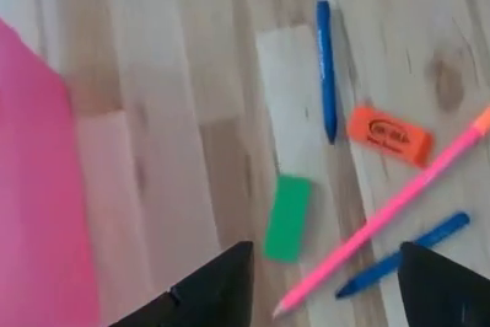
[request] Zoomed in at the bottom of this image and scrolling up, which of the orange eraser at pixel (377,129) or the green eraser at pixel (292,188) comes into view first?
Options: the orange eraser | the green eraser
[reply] the green eraser
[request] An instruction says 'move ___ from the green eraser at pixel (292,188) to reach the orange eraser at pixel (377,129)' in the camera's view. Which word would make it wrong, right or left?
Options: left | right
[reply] left
